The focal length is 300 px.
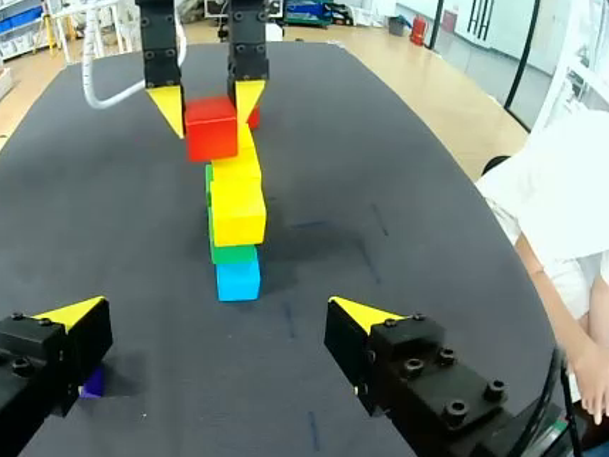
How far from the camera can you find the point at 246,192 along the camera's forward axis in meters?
0.17

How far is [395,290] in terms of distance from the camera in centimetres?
25.1

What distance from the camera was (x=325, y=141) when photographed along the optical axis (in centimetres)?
36.7

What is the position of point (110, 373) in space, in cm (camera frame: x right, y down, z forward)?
(-12.8, 11.0, 16.2)

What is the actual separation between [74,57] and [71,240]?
3.45 meters

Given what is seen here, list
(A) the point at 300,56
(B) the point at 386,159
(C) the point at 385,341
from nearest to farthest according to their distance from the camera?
(C) the point at 385,341
(B) the point at 386,159
(A) the point at 300,56

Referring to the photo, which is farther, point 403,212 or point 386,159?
point 386,159

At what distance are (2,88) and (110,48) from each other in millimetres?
1294

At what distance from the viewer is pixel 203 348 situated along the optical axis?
0.634 ft

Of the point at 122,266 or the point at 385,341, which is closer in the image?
the point at 385,341

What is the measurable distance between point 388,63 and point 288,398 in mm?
3244

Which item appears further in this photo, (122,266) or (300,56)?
(300,56)

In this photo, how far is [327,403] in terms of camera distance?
18.4 cm

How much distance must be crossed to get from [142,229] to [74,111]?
0.29m

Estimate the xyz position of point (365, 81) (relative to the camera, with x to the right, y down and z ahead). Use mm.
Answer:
(126, -265, 506)

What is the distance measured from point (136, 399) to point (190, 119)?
190mm

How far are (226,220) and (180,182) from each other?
15.3 cm

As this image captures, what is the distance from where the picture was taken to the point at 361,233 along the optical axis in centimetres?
28.4

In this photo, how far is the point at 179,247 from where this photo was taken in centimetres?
24.0

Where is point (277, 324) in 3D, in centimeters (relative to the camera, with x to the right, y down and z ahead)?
(-1.8, 7.2, 21.7)

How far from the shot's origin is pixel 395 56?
9.567ft

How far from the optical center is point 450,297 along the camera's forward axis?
0.25 metres

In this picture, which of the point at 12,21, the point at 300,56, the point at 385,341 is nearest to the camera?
the point at 385,341
